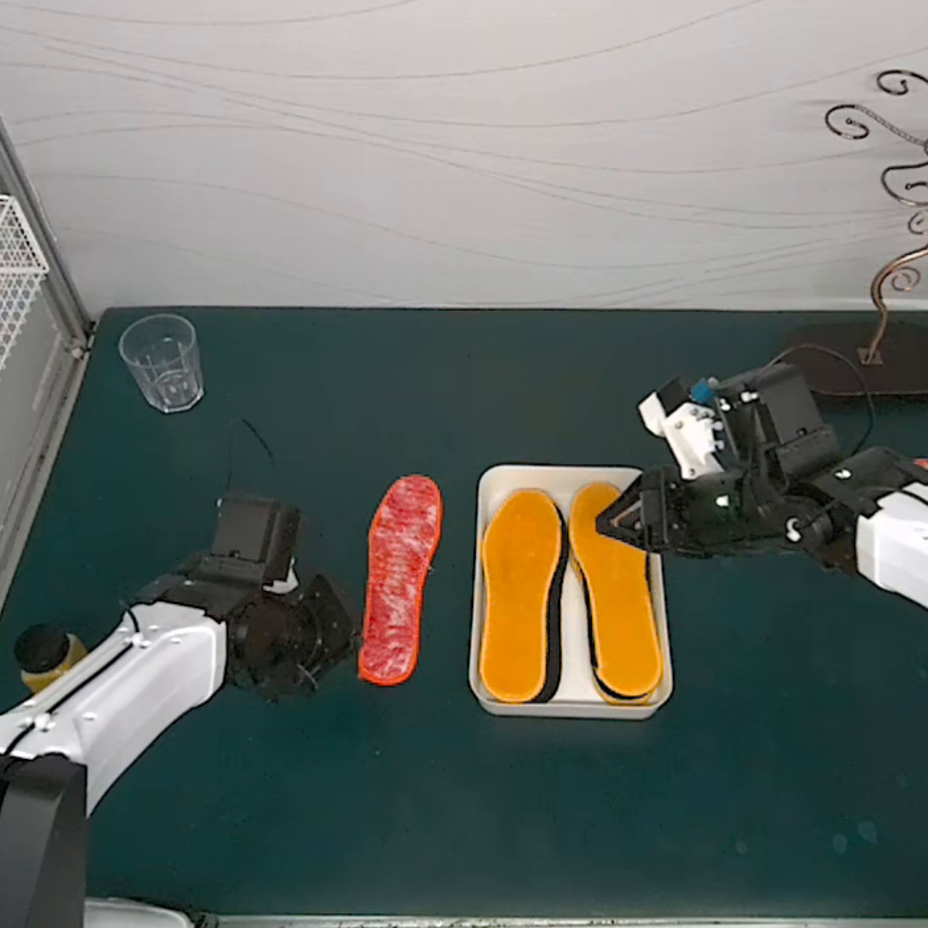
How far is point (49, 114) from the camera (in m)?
1.036
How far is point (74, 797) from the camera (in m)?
0.440
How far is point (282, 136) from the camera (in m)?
1.071
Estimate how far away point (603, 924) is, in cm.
82.3
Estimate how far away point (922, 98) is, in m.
1.002
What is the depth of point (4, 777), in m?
0.464
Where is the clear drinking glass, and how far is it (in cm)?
(161, 352), 114.9 cm
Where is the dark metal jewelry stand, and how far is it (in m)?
(869, 361), 1.181 m
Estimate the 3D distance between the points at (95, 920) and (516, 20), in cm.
83.9
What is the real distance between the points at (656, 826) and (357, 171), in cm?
75.4
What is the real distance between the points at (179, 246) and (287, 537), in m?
0.565
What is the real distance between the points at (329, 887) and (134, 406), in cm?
59.2
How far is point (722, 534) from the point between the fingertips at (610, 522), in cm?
13.2
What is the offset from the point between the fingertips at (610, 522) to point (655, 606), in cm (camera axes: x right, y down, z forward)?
5.4, 9.2, 8.8
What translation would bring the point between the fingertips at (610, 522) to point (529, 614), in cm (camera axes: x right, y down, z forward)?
-6.9, 10.1, 9.4
